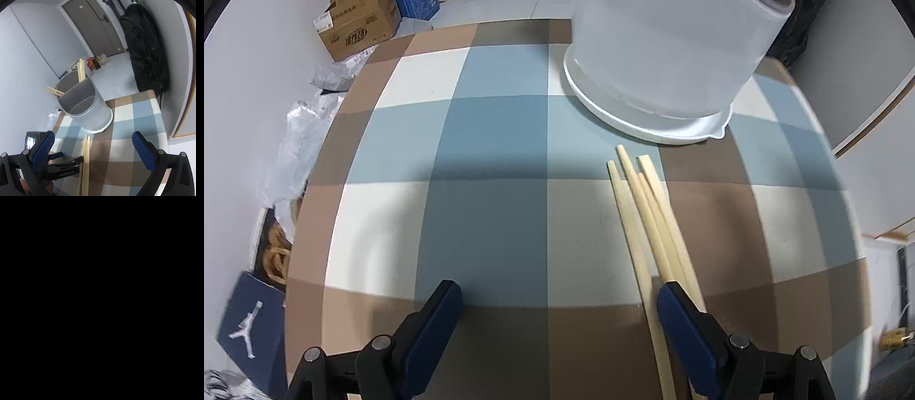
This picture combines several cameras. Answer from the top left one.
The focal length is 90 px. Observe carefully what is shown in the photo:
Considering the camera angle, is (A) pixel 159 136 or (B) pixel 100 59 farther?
(B) pixel 100 59

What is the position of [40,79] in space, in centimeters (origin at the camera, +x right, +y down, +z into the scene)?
(-77.5, -26.0, 107.2)

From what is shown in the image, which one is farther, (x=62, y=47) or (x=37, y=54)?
(x=62, y=47)

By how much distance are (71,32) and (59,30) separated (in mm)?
405

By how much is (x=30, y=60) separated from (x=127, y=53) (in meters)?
1.99

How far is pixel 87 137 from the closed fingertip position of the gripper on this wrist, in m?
0.18

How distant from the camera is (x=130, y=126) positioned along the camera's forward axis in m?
0.24

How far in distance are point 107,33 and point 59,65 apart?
149.0 cm

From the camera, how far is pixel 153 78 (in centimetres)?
32.7

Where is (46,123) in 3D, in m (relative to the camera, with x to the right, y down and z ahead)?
(-0.670, 0.320, 1.046)

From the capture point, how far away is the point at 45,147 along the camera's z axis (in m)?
0.07

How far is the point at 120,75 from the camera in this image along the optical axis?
4.382ft

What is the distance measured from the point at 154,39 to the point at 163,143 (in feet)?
1.05

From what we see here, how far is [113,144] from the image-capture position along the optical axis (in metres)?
0.23

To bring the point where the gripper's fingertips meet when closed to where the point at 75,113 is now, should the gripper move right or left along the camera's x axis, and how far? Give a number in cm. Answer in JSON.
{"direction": "left", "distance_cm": 5.3}

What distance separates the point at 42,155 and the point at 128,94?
3.263ft

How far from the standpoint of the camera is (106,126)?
267 mm

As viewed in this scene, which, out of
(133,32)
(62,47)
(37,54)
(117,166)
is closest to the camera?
(117,166)

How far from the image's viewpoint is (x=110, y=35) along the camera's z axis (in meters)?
1.94

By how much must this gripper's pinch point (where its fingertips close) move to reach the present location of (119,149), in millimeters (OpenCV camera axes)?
(60, 85, 80)

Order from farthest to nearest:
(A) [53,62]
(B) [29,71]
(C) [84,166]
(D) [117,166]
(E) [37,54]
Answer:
(A) [53,62] → (E) [37,54] → (B) [29,71] → (C) [84,166] → (D) [117,166]

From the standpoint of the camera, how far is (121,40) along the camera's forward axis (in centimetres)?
197.8

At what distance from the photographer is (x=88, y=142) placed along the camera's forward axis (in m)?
0.26

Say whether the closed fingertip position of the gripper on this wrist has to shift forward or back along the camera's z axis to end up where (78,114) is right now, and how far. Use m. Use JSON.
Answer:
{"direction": "forward", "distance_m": 0.091}

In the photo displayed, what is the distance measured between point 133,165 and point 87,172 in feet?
0.40

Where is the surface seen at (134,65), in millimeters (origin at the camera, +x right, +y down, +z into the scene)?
(154, -136, 349)
